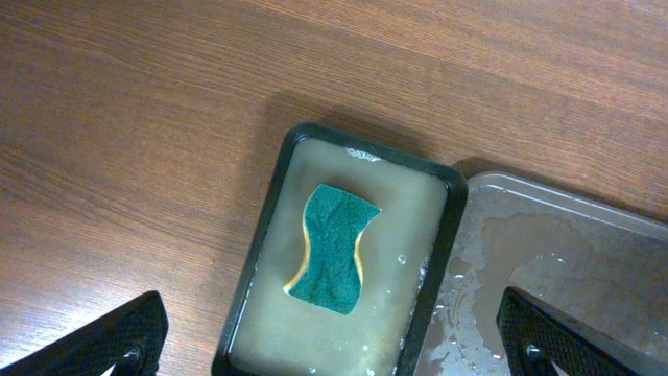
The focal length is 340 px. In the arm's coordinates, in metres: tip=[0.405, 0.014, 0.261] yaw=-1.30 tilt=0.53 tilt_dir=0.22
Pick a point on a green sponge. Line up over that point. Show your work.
Green sponge: pixel (326, 283)
Spot straight below the gripper: (326, 240)
Error right in the image: about 0.000 m
Error up in the image: about -0.041 m
Image right, in the arm's axes = (cos(yaw), sin(yaw)) = (cos(-1.30), sin(-1.30)) = (0.267, -0.964)
Image up, in the arm's axes = (-sin(yaw), cos(yaw)) = (0.964, 0.267)
Move = error right * image right + error up * image up = 0.000 * (0.267, -0.964) + (-0.041) * (0.964, 0.267) = (-0.040, -0.011) m
New position = tip + move = (0.405, 0.014) + (-0.040, -0.011) = (0.365, 0.003) m
Length of the move = sqrt((-0.040)^2 + (-0.011)^2) = 0.041 m
Lined up to begin with (within 0.02 m)? 0.041 >= 0.02, so no
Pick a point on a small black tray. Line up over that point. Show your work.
Small black tray: pixel (307, 131)
Spot straight below the gripper: (326, 240)
Error right in the image: about -0.022 m
Error up in the image: about 0.113 m
Image right, in the arm's axes = (cos(yaw), sin(yaw)) = (cos(-1.30), sin(-1.30)) = (0.267, -0.964)
Image up, in the arm's axes = (-sin(yaw), cos(yaw)) = (0.964, 0.267)
Move = error right * image right + error up * image up = -0.022 * (0.267, -0.964) + 0.113 * (0.964, 0.267) = (0.103, 0.051) m
New position = tip + move = (0.405, 0.014) + (0.103, 0.051) = (0.508, 0.065) m
Length of the move = sqrt(0.103^2 + 0.051^2) = 0.115 m
Lined up to begin with (within 0.02 m)? 0.115 >= 0.02, so no
